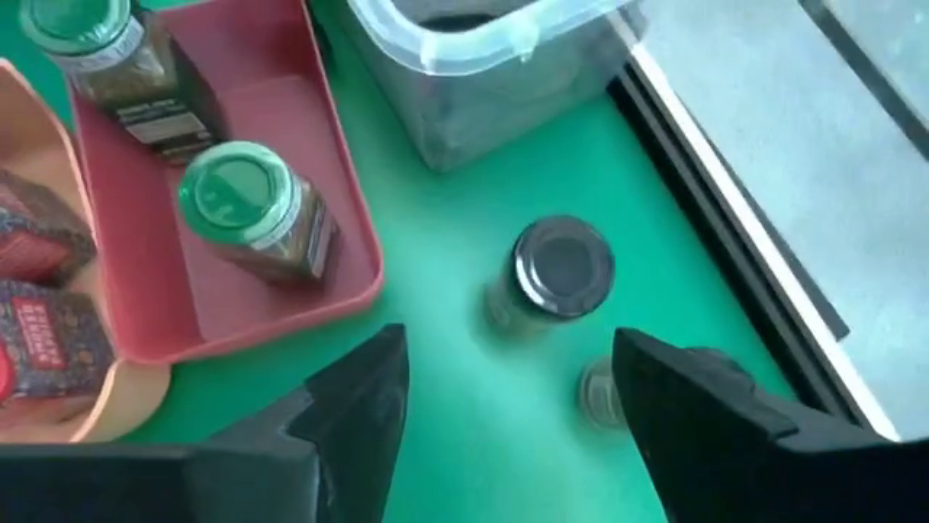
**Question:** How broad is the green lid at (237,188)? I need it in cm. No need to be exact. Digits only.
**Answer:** 4

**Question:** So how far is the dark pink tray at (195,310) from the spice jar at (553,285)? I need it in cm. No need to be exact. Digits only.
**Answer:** 22

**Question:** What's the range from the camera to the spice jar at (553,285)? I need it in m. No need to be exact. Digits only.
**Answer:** 0.19

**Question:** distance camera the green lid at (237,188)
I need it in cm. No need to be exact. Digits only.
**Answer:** 19

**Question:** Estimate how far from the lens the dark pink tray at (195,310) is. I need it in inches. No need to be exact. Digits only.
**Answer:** 11

